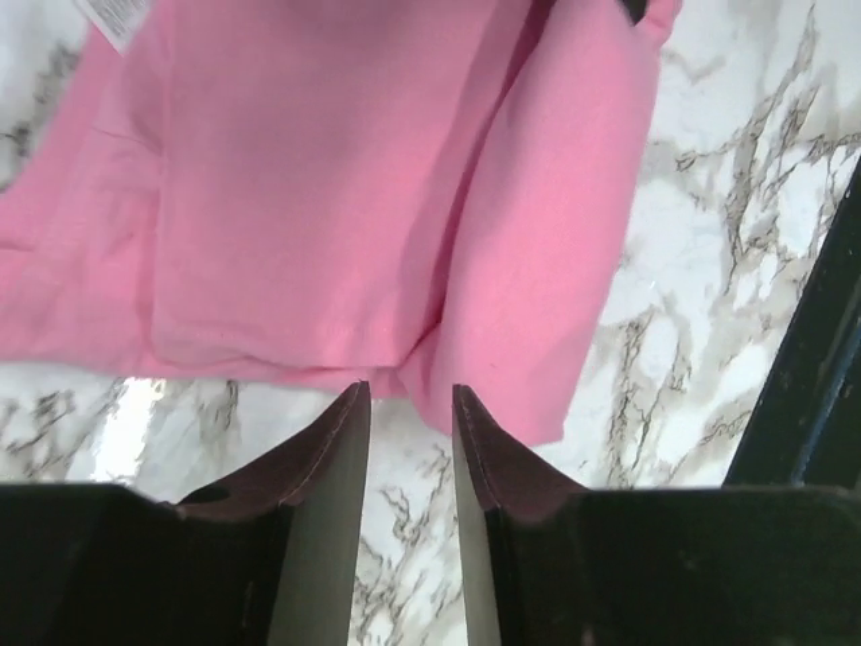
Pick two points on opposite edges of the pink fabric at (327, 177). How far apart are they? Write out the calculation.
Actual span: about 21.1 cm
Edges: (48, 132), (625, 226)
Apparent span = sqrt((625 - 48)^2 + (226 - 132)^2) = 585 px
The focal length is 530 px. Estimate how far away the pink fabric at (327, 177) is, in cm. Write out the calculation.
Distance from the camera = focal length * actual span / apparent span = 530 * 21.1 / 585 = 19.1 cm
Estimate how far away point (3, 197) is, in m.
0.173
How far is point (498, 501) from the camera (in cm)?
7.1
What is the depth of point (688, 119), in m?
0.266
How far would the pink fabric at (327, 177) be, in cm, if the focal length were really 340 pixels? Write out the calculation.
Distance from the camera = focal length * actual span / apparent span = 340 * 21.1 / 585 = 12.3 cm
